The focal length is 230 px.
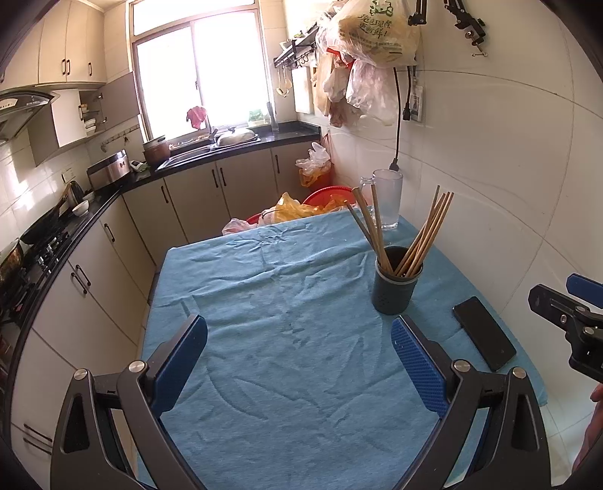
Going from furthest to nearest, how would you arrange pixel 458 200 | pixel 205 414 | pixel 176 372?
pixel 458 200, pixel 205 414, pixel 176 372

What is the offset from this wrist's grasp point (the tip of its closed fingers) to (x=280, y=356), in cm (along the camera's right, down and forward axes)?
(-3.0, 13.6, 21.8)

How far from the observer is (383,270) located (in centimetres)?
35.0

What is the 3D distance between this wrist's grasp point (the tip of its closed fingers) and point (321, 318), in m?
0.289

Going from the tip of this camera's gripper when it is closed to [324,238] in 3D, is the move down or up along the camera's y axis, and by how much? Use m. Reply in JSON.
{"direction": "up", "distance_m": 0.068}

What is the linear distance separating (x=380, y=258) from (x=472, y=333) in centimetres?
23.5

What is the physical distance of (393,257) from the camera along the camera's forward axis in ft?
1.279

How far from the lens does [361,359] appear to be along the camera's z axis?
0.330 meters

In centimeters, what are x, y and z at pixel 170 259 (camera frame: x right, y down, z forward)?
(-36.6, 2.3, 58.2)

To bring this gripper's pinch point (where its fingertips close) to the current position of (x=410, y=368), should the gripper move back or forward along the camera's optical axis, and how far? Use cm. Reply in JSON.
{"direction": "back", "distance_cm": 4.1}

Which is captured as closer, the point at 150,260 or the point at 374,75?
the point at 374,75

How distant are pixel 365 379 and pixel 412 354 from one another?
0.860 ft

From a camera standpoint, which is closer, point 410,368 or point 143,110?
point 410,368

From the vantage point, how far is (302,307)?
1.399 feet

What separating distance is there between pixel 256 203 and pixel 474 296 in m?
1.447

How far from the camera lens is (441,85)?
1.360 ft

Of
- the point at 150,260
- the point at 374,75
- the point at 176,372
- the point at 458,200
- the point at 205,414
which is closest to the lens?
the point at 176,372

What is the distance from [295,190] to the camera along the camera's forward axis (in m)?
1.599

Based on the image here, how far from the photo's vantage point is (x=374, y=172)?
55.9cm

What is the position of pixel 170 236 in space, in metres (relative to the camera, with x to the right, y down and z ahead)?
(-0.963, -0.105, 1.530)

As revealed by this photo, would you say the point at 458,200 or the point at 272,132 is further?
the point at 272,132

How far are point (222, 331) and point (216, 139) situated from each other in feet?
5.220

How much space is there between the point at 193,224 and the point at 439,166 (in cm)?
152.6

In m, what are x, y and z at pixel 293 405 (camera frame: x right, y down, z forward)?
(-0.010, 0.222, 0.280)

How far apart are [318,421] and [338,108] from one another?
118.2 centimetres

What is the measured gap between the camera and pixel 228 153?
4.361 feet

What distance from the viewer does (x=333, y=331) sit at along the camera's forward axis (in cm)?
37.9
